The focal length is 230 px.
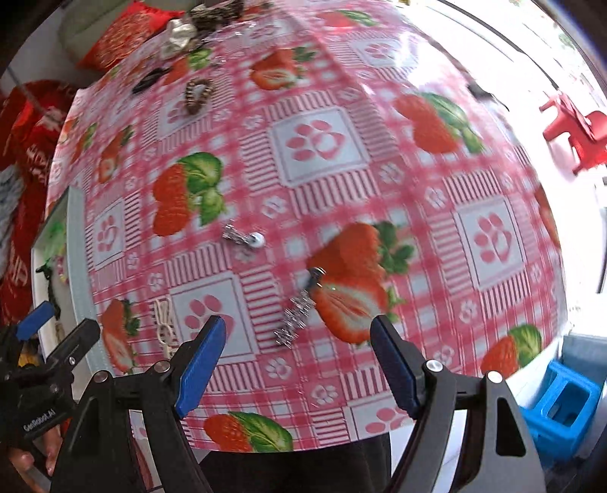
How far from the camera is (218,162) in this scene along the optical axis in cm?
19.3

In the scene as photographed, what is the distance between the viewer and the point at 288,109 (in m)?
0.188

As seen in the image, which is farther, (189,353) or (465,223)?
(465,223)

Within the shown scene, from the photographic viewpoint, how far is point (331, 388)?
156 mm

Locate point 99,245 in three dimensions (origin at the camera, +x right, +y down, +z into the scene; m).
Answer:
(-0.246, -0.016, 0.212)

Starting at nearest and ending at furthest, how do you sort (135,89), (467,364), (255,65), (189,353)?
(189,353), (467,364), (255,65), (135,89)

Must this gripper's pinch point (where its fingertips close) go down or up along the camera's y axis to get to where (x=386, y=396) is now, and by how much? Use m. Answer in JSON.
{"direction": "down", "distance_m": 0.070}

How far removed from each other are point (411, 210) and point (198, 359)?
169 mm

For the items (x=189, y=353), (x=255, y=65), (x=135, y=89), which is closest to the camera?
(x=189, y=353)

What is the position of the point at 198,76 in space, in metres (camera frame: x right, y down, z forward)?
(-0.131, -0.243, 0.220)

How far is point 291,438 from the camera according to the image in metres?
0.154

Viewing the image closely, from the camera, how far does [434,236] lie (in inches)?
6.16

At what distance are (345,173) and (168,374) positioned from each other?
0.173 m

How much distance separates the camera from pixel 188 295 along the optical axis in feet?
0.601

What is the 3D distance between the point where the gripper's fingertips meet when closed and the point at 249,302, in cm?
5.9

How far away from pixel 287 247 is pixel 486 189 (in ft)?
0.612

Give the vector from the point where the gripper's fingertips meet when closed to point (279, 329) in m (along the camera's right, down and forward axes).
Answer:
(-0.015, 0.016, 0.039)

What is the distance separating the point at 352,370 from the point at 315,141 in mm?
184

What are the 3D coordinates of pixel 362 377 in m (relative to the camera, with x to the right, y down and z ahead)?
(0.049, 0.088, 0.153)

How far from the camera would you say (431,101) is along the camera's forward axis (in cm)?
16.8

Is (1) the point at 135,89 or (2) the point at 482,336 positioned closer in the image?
(2) the point at 482,336

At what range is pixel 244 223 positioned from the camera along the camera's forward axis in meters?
0.181

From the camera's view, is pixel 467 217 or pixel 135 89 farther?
pixel 135 89

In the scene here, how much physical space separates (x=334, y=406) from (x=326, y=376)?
28 mm

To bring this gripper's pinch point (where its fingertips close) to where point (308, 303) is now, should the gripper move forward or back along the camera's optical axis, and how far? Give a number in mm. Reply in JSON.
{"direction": "forward", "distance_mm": 37}

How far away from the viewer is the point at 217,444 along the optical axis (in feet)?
0.530

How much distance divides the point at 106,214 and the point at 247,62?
259 millimetres
